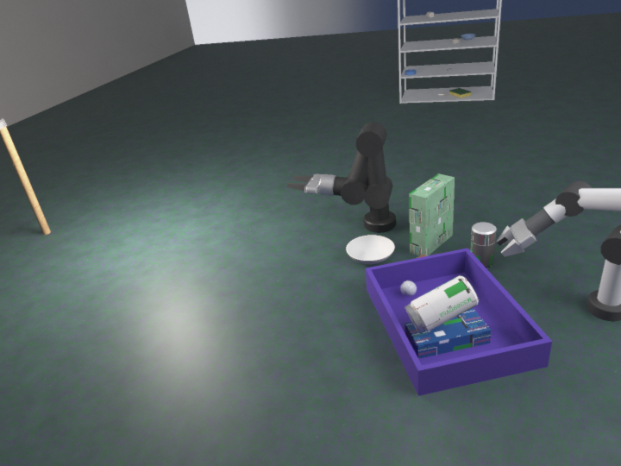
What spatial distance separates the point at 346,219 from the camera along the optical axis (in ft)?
5.895

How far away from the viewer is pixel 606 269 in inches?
46.38

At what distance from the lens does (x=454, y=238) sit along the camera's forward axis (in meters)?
1.608

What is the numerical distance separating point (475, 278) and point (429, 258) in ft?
0.443

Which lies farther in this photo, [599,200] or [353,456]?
[599,200]

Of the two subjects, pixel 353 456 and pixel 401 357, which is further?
pixel 401 357

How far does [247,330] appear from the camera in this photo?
1326 mm

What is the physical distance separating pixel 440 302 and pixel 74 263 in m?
1.269

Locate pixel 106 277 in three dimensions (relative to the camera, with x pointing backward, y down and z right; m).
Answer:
(-1.635, 0.146, -0.669)

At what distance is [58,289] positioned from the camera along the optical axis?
160.4 cm

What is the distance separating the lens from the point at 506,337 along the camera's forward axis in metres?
1.197

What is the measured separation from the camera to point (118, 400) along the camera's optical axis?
1160mm

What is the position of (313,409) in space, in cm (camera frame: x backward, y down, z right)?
(-107.8, 38.1, 0.7)

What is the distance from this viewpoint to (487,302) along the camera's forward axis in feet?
4.317

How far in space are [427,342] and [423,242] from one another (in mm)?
426

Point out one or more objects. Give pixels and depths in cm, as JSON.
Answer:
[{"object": "ball", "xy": [408, 288], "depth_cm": 134.8}, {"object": "can", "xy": [483, 242], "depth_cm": 140.4}, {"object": "jar", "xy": [442, 305], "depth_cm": 113.5}, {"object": "bowl", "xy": [370, 248], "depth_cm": 159.9}]

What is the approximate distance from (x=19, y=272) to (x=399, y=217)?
1341 millimetres

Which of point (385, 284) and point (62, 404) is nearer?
point (62, 404)
